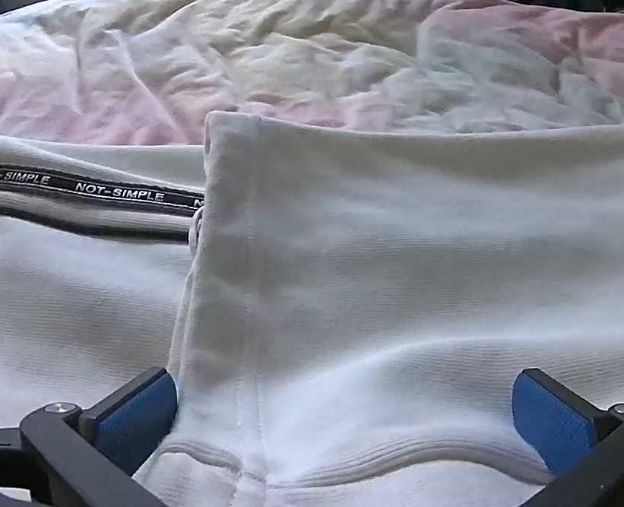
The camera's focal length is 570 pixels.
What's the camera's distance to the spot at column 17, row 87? I'd say 36.6 centimeters.
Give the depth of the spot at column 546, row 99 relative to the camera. Approximately 40.0 centimeters.
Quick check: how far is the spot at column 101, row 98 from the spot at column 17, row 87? Roughly 6.9 centimeters.
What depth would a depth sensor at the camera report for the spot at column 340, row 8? Roughly 51.9 centimeters.
